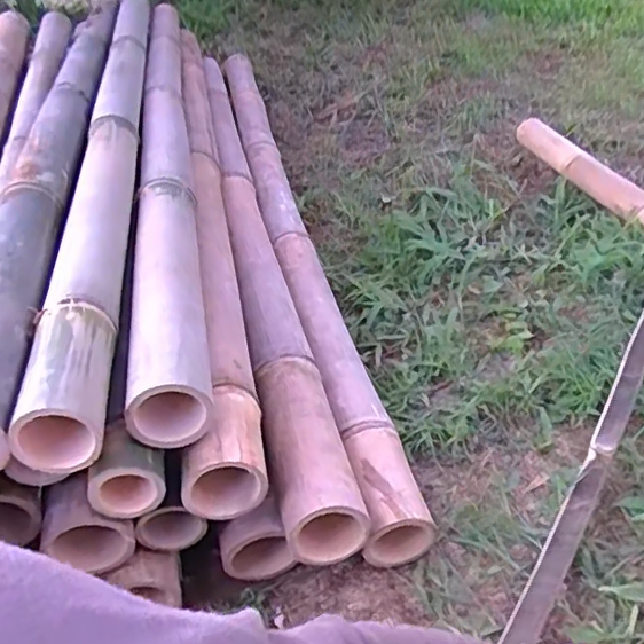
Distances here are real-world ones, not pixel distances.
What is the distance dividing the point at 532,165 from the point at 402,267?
484 mm

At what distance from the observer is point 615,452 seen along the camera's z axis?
0.792m

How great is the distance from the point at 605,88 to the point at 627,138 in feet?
1.120

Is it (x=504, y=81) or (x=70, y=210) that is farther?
(x=504, y=81)

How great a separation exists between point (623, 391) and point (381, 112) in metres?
1.193

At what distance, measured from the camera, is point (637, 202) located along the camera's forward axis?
3.778ft

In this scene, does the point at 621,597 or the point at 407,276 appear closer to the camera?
the point at 621,597

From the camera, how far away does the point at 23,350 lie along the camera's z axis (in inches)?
23.38

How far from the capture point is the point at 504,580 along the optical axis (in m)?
0.692

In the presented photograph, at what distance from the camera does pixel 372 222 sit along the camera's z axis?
1.359 meters

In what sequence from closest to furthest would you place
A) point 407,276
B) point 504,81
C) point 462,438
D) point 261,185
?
point 462,438, point 407,276, point 261,185, point 504,81

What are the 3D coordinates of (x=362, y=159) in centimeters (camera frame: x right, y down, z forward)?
(10.0, -39.9, 161.8)

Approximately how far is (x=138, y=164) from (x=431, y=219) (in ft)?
1.893

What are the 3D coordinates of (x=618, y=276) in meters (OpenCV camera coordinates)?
(0.457, -0.070, 1.013)

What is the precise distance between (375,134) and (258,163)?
42.0 cm

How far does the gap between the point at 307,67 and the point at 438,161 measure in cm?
99.6

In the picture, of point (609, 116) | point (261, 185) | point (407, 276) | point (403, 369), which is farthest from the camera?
point (609, 116)

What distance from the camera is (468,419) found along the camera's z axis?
0.878 m

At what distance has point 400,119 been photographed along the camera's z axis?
5.774 feet

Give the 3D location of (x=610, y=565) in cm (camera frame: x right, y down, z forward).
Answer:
(30.2, 25.5, 68.8)

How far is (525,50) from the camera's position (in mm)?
2180

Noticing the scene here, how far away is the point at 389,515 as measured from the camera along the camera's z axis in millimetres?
676

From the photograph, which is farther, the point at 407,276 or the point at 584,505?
the point at 407,276
